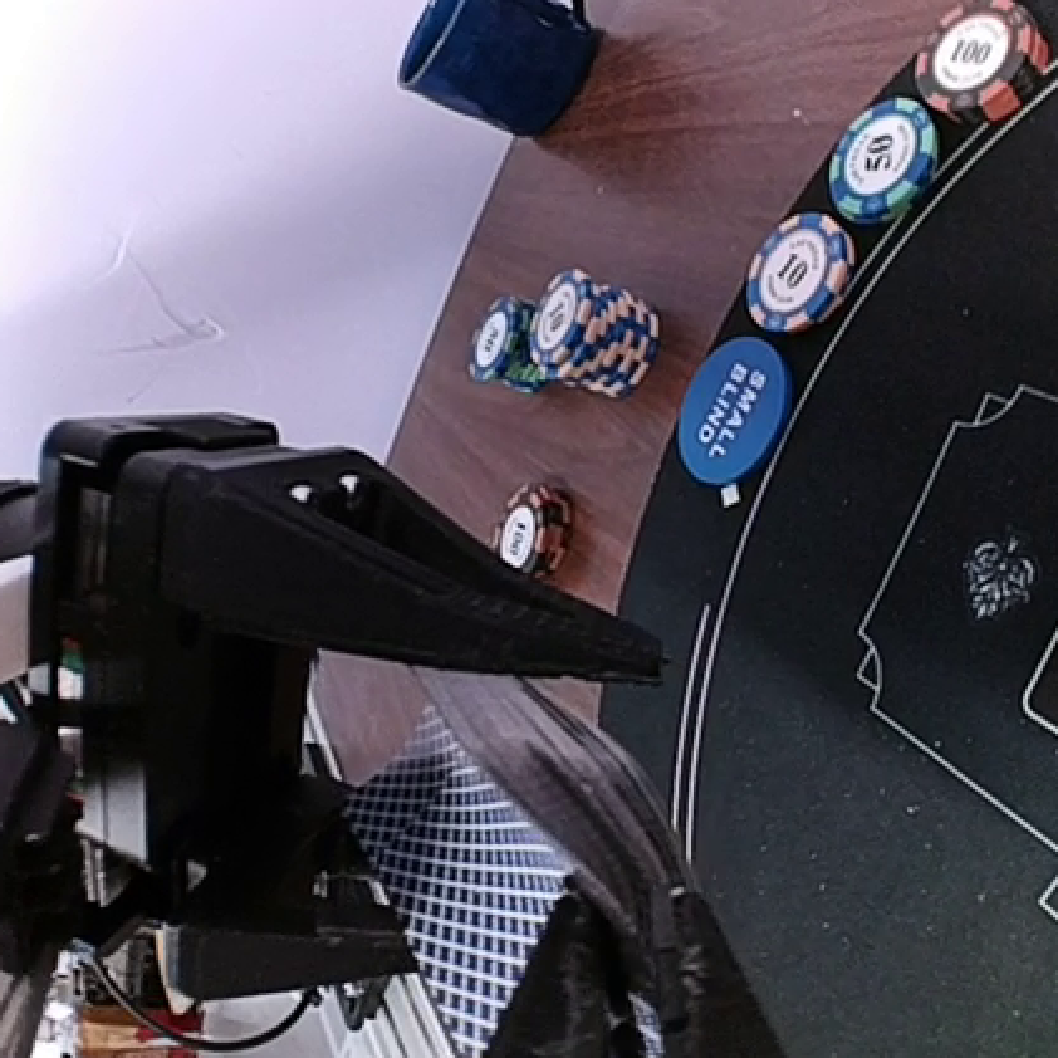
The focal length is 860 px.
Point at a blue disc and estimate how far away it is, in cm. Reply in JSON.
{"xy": [737, 403], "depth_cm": 26.4}
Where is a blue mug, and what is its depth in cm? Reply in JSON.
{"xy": [496, 51], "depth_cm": 41.7}
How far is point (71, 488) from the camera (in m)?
0.115
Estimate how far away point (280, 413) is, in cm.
57.2
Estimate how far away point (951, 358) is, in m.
0.206
